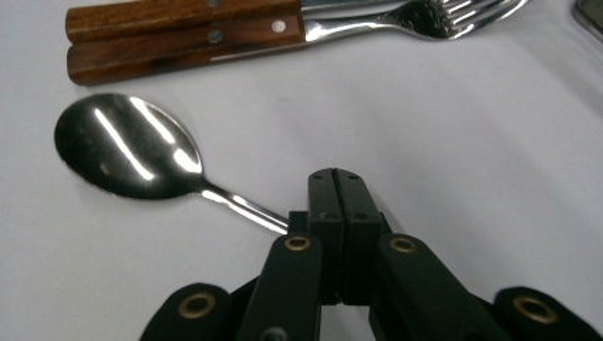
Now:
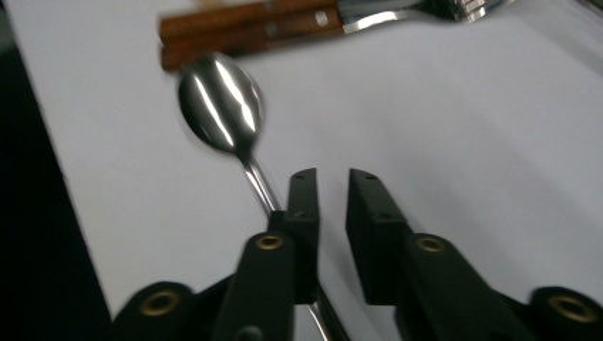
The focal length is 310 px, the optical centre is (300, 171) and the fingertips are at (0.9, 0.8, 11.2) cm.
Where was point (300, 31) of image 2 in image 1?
[252, 40]
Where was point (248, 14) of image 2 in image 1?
[184, 11]
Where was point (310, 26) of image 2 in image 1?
[265, 34]
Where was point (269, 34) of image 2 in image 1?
[212, 41]
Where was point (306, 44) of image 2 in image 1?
[259, 58]
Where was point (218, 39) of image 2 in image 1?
[145, 44]
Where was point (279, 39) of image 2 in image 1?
[224, 50]
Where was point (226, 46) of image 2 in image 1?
[156, 56]
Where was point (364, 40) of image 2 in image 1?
[331, 54]
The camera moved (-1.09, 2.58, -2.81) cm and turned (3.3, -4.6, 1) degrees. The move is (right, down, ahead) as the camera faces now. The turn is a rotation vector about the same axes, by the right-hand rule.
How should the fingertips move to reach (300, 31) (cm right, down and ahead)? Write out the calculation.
Match in image 1: (252, 40)
Lens distortion: small
Without the rotation = (252, 40) rotated by (-3.3, 4.6, -1) degrees = (276, 62)
Shift in y = 62 - 31 = 31 px
Pixels from centre = 62 - 171 = -109 px
Depth = (focal length * move down - pixels from centre * move ahead) / shift = (310 * 2.58 - (-109) * (-2.81)) / 31 = (799.8 - 306.29) / 31 = 493.51 / 31 = 15.9 cm
Right of the camera = (x - centre x) * depth / focal length = (300 - 300) * 15.9 / 310 = 0.0 cm
Down from the camera = (y - centre y) * depth / focal length = (31 - 171) * 15.9 / 310 = -7.2 cm
Offset = (right, down, depth) - fingertips = (0.0, -7.2, 15.9) - (0.9, 0.8, 11.2) = (-0.9, -8.0, 4.7) cm
Is that point where the fingertips would close? no
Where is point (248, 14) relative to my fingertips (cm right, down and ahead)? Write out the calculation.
Match in image 1: (184, 11)
Lens distortion: small
Without the rotation = (184, 11) rotated by (-3.3, 4.6, -1) degrees = (212, 38)
Shift in x = 212 - 248 = -36 px
Pixels from centre = 212 - 300 = -88 px
Depth = (focal length * move right - pixels from centre * move ahead) / shift = (310 * (-1.09) - (-88) * (-2.81)) / (-36) = (-337.9 - 247.28) / (-36) = -585.18 / (-36) = 16.3 cm
Right of the camera = (x - centre x) * depth / focal length = (248 - 300) * 16.3 / 310 = -2.7 cm
Down from the camera = (y - centre y) * depth / focal length = (14 - 171) * 16.3 / 310 = -8.3 cm
Offset = (right, down, depth) - fingertips = (-2.7, -8.3, 16.3) - (0.9, 0.8, 11.2) = (-3.6, -9.1, 5.1) cm
Is that point where the fingertips would close? no
